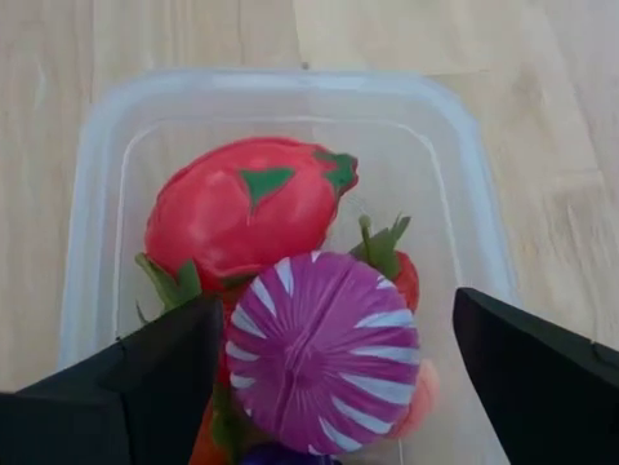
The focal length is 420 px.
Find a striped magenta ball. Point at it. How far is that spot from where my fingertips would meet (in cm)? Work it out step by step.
Where the fingertips would meet: at (337, 306), depth ≈ 10.9 cm
Striped magenta ball: at (323, 336), depth ≈ 10.3 cm
Forward = object depth − fingertip depth = 10.3 − 10.9 = -0.6 cm
Right of the fingertips ≈ -0.4 cm
Down from the fingertips ≈ 0.6 cm
Total distance = √(forward² + right² + down²) = √((-0.6)² + (-0.4)² + 0.6²) = 0.9 cm
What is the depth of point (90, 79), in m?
0.179
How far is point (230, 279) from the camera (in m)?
0.125
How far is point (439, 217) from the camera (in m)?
0.183
